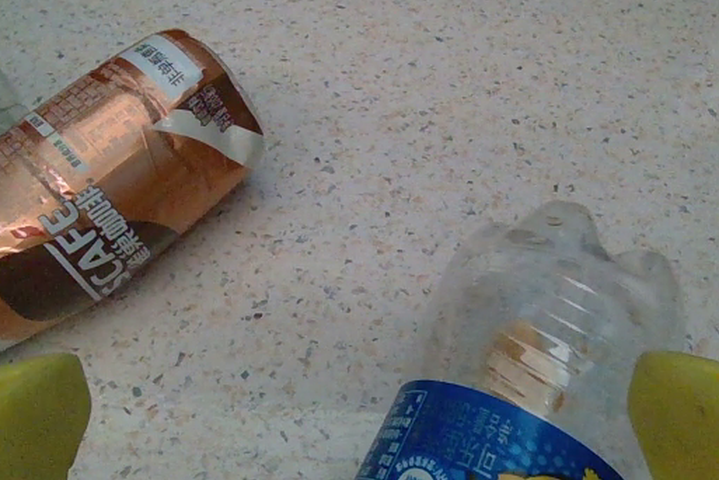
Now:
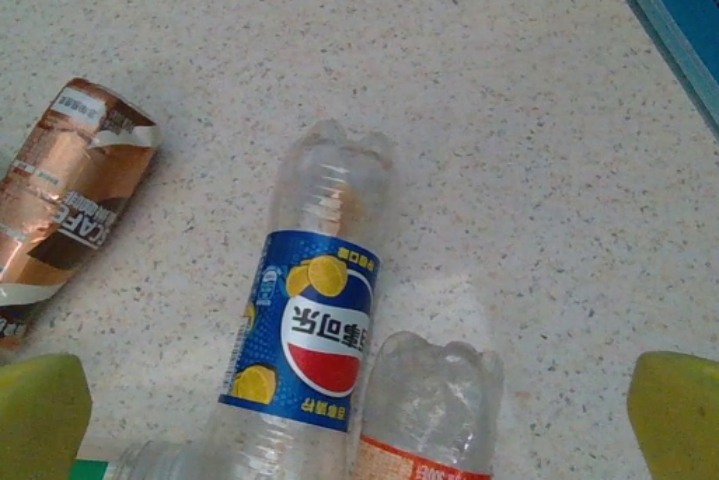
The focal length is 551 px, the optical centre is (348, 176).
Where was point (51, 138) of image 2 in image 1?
[99, 94]
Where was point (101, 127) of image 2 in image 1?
[183, 103]
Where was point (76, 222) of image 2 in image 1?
[81, 242]
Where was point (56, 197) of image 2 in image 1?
[66, 188]
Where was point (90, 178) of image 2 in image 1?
[132, 178]
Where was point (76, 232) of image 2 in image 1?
[74, 259]
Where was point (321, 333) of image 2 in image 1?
out of view
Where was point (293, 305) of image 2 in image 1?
out of view
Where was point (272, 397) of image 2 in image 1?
out of view
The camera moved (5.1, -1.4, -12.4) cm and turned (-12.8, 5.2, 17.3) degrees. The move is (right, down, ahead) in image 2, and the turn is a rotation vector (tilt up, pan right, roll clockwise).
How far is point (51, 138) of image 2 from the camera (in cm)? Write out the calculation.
In image 1: (99, 94)
Lens distortion: small
With the camera's turn undone = (99, 94) rotated by (12.8, -5.2, -17.3) degrees = (-11, 52)
Disparity in y = 52 - 138 = -86 px
Pixels from centre = 52 - 176 = -124 px
Depth = (focal length × move down - pixels from centre × move ahead) / disparity = (551 × (-1.4) - (-124) × (-12.4)) / (-86) = (-771.4 - 1537.6) / (-86) = -2309 / (-86) = 26.8 cm
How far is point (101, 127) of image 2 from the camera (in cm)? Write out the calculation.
In image 1: (183, 103)
Lens distortion: small
With the camera's turn undone = (183, 103) rotated by (12.8, -5.2, -17.3) degrees = (83, 35)
Disparity in y = 35 - 127 = -92 px
Pixels from centre = 35 - 176 = -141 px
Depth = (focal length × move down - pixels from centre × move ahead) / disparity = (551 × (-1.4) - (-141) × (-12.4)) / (-92) = (-771.4 - 1748.4) / (-92) = -2519.8 / (-92) = 27.4 cm
